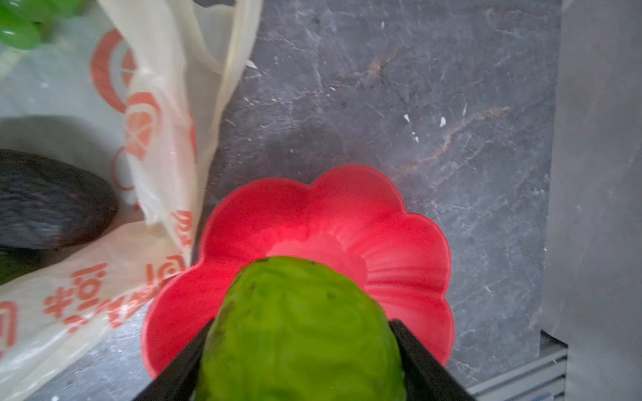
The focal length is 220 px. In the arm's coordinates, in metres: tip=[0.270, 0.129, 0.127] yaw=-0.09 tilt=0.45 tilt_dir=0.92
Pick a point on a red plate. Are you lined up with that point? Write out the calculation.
Red plate: at (339, 222)
Spot straight below the gripper: (272, 246)
Gap right in the image ~ 0.063 m
Gap up in the image ~ 0.020 m
Image right, in the arm's axes = (cos(yaw), sin(yaw)) = (cos(-0.09), sin(-0.09)) = (0.996, -0.090)
Image up, in the arm's axes = (-sin(yaw), cos(yaw)) = (0.090, 0.996)
Move = gap right * image right + gap up * image up = 0.063 * (0.996, -0.090) + 0.020 * (0.090, 0.996) = (0.065, 0.014) m
New position = tip + move = (0.270, 0.129) + (0.065, 0.014) = (0.335, 0.143) m
Length of the move = sqrt(0.065**2 + 0.014**2) = 0.066 m
Lined up (within 0.02 m)? 0.066 >= 0.02, so no
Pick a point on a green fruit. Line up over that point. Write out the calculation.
Green fruit: at (313, 365)
Spot straight below the gripper: (272, 246)
Gap right in the image ~ -0.005 m, ignoring height (the point only appears right of the landing spot because of the viewpoint)
Gap up in the image ~ 0.009 m, ignoring height (the point only appears below the landing spot because of the viewpoint)
Image right, in the arm's axes = (cos(yaw), sin(yaw)) = (cos(-0.09), sin(-0.09)) = (0.996, -0.090)
Image up, in the arm's axes = (-sin(yaw), cos(yaw)) = (0.090, 0.996)
Move = gap right * image right + gap up * image up = -0.005 * (0.996, -0.090) + 0.009 * (0.090, 0.996) = (-0.004, 0.009) m
New position = tip + move = (0.270, 0.129) + (-0.004, 0.009) = (0.266, 0.138) m
Length of the move = sqrt((-0.004)**2 + 0.009**2) = 0.010 m
Lined up before moving (within 0.02 m)? 0.010 < 0.02, so yes
